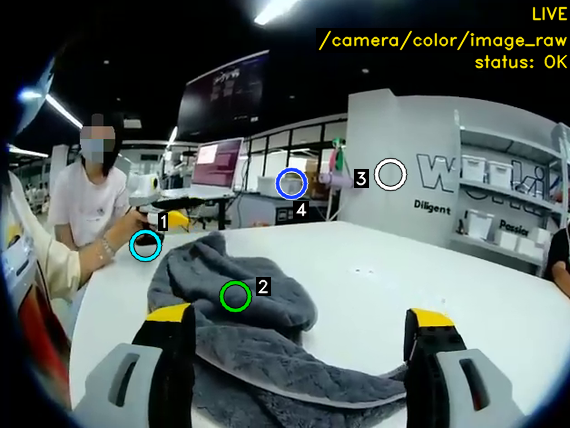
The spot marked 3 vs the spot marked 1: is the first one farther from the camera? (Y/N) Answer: Y
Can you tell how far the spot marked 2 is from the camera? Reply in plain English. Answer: That's 0.21m.
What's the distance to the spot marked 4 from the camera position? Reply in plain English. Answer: Its depth is about 2.70m.
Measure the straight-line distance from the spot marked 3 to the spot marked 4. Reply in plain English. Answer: 1.43m
